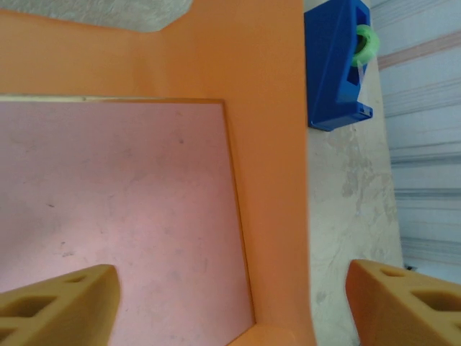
How far apart sideways are the gripper tips and the green roll @ x=367, y=48, and in what direction?
Options: right 163 mm | left 163 mm

right 163 mm

How far must I push the gripper forward so the fingertips line up with the green roll @ x=367, y=48?
Options: 157 mm | 84 mm | 291 mm | 540 mm

291 mm

in gripper-cam coordinates, is the green roll @ x=367, y=48 an up move or a down move?
Options: up | down

up

